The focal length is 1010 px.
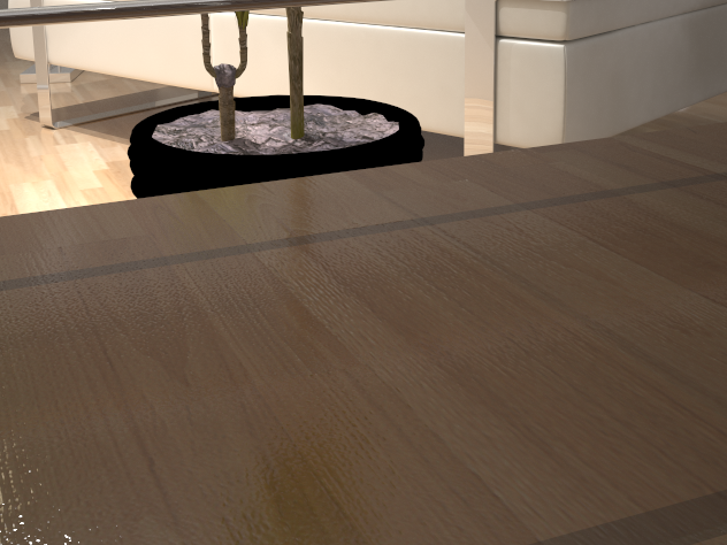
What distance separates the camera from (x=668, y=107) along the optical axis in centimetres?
196

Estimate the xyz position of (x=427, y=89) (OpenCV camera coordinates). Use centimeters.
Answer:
(12, -33, 183)

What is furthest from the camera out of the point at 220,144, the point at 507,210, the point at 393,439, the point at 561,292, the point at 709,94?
the point at 709,94

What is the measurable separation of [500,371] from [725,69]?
75.9 inches

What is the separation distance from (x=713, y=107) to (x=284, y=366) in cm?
273

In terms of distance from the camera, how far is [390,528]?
0.99 feet

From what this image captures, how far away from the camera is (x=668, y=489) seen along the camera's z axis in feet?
1.05

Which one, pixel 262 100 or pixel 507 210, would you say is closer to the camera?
pixel 507 210

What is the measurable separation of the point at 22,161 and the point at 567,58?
140cm

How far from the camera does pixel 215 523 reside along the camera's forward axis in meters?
0.30

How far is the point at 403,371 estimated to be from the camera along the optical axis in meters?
0.39

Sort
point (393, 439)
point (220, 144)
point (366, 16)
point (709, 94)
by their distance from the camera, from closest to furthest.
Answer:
1. point (393, 439)
2. point (220, 144)
3. point (366, 16)
4. point (709, 94)

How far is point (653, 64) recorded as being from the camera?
1.87 metres

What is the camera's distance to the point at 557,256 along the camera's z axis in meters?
0.50

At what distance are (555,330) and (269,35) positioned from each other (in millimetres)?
1737

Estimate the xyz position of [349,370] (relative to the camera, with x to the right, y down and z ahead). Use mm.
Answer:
(-6, 36, 389)

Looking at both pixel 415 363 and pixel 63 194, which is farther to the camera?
pixel 63 194

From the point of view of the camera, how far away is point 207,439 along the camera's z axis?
1.13 ft

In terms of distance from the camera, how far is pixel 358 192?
60cm

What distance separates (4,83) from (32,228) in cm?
311

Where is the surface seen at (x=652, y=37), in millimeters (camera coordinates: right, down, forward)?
(529, -430, 1847)

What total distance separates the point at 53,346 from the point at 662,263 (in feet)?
0.92

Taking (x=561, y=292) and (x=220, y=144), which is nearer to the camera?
(x=561, y=292)
